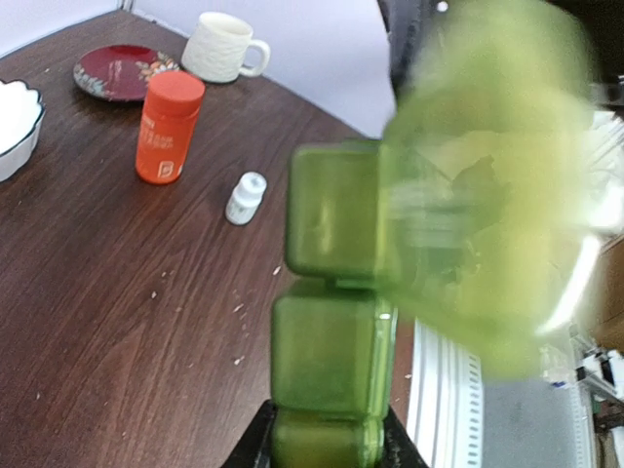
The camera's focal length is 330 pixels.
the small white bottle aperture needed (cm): 3
